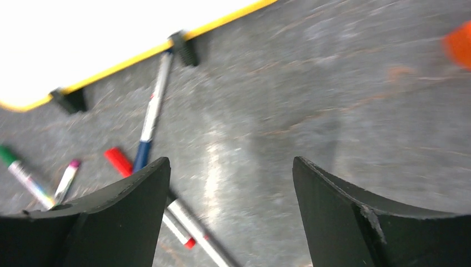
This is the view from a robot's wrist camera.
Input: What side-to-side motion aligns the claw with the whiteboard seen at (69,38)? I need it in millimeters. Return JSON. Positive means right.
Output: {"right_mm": -153}
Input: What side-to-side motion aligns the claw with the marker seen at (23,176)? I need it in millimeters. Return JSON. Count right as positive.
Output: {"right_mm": -259}
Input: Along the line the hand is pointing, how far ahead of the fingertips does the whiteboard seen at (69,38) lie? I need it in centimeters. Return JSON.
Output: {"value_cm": 12.8}
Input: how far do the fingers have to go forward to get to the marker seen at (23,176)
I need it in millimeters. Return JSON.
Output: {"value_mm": 64}
